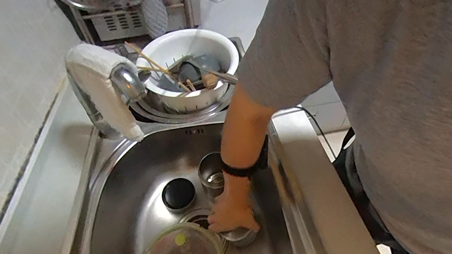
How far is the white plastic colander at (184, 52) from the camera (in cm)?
66.2
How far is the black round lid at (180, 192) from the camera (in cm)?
67.3
